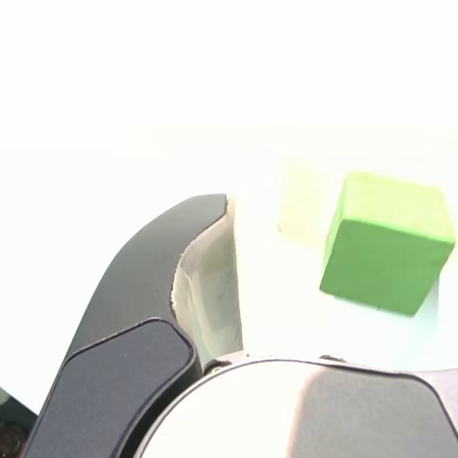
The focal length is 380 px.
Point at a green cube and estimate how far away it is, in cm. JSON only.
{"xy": [387, 241], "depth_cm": 14.2}
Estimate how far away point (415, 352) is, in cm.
22.4
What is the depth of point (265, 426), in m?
0.053
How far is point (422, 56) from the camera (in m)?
0.140
